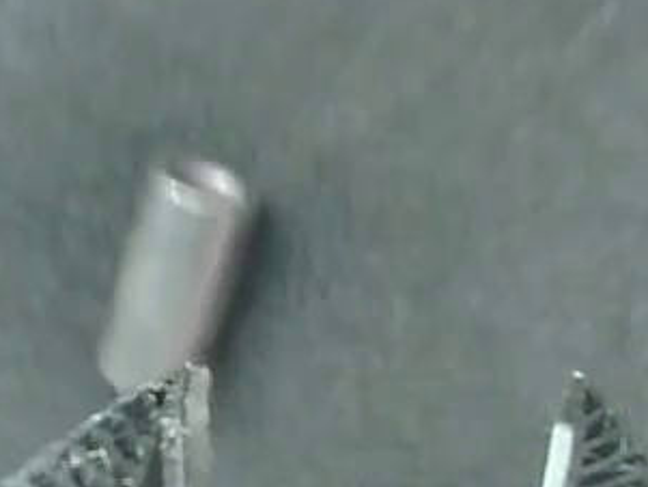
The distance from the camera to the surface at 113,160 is 18.6 cm.
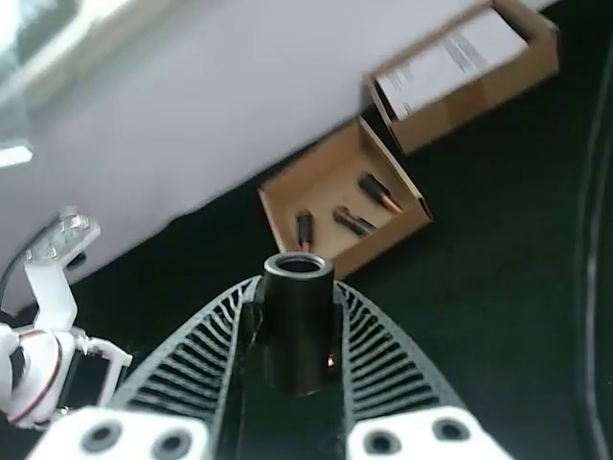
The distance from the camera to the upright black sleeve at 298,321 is 12.1 cm.
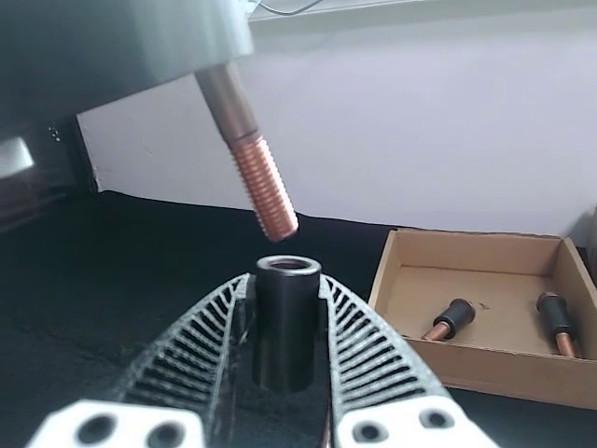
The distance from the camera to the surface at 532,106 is 39.6 cm.
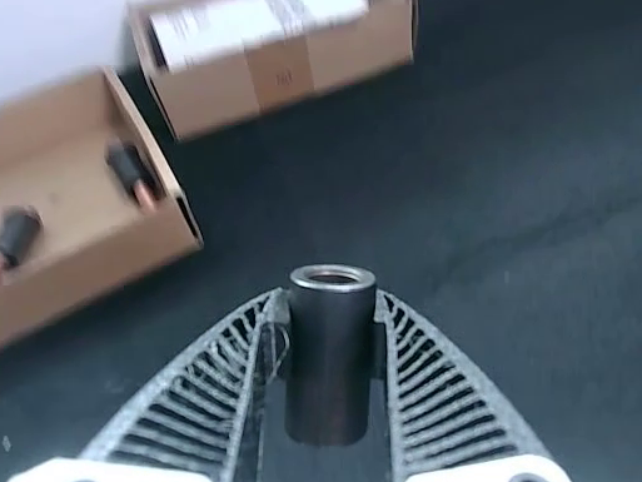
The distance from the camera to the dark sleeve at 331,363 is 12.5 cm.
